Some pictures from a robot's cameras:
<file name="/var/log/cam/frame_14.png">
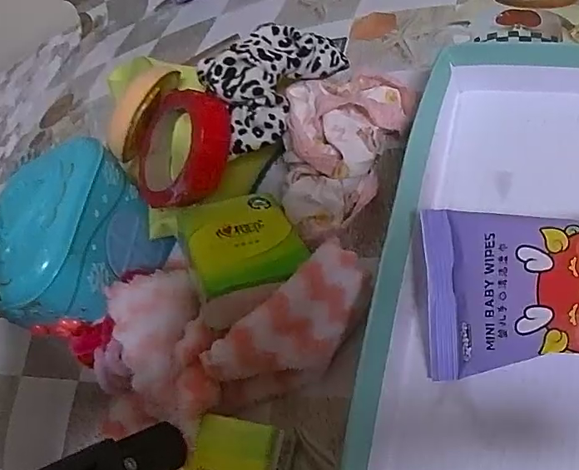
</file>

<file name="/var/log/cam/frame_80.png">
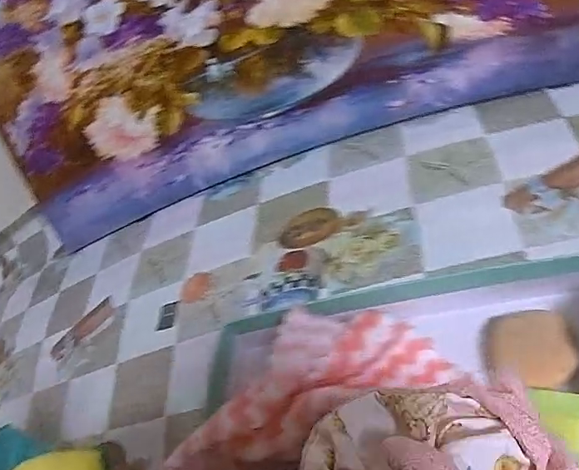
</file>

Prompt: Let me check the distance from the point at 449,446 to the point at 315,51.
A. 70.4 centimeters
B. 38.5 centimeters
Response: B

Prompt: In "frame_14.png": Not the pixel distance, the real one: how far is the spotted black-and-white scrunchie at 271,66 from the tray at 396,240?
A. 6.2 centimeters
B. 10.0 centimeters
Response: B

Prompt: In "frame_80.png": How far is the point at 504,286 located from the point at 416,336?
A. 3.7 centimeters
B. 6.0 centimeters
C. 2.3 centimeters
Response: B

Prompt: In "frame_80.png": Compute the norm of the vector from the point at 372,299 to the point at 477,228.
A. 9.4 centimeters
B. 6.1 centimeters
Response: A

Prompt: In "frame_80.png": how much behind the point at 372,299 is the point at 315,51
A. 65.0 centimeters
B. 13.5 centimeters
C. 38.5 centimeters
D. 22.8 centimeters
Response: B

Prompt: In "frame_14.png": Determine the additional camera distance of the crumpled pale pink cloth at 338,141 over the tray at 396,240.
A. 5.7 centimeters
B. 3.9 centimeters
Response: B

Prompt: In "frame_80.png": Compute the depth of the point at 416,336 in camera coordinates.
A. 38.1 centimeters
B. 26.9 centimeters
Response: B

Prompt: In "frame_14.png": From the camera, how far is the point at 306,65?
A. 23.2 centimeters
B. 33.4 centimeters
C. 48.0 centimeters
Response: A

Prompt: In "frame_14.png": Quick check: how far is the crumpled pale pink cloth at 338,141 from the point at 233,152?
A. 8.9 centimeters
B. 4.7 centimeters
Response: B

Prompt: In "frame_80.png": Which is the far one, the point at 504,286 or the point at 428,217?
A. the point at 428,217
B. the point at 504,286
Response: A

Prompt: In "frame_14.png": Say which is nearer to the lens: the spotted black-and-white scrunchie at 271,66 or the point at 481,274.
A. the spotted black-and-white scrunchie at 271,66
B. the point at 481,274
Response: B

